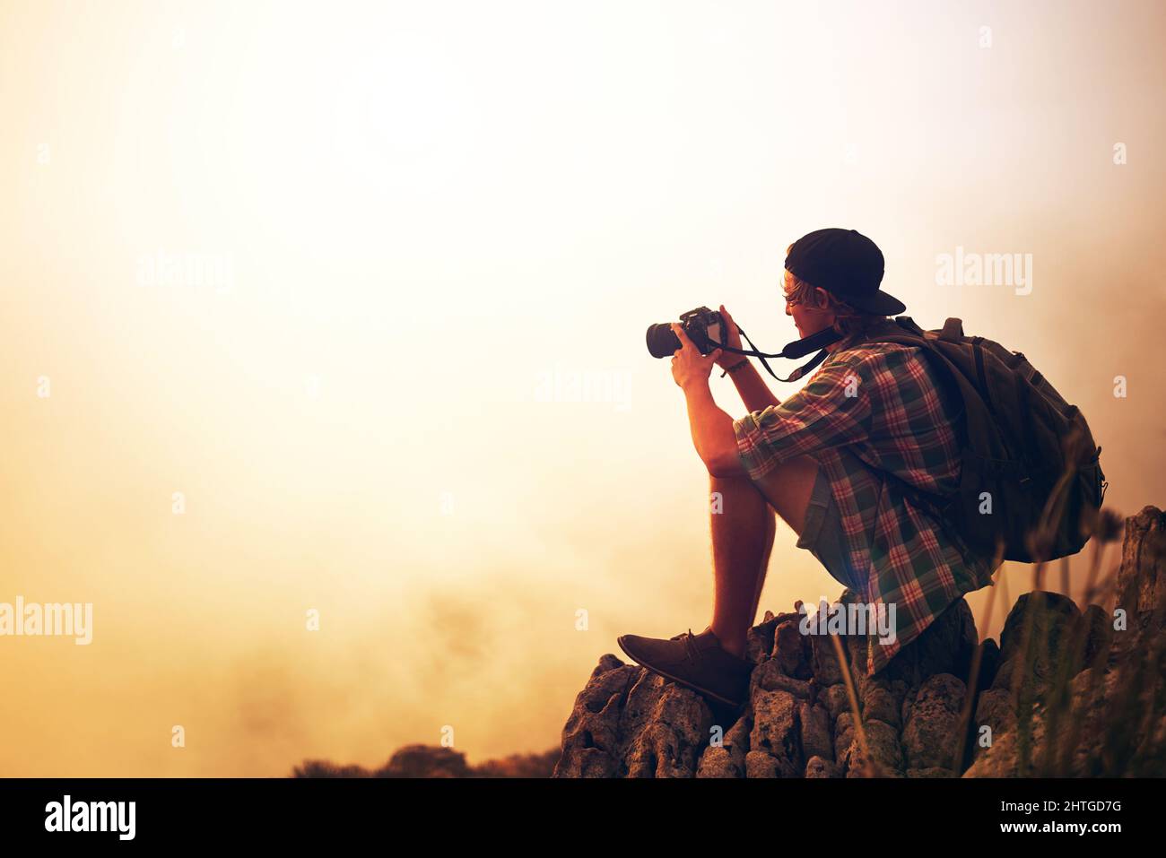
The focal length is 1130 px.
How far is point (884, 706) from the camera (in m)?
3.916
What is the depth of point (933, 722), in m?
3.770
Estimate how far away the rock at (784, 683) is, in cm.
417.6
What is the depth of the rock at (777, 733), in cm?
402.0
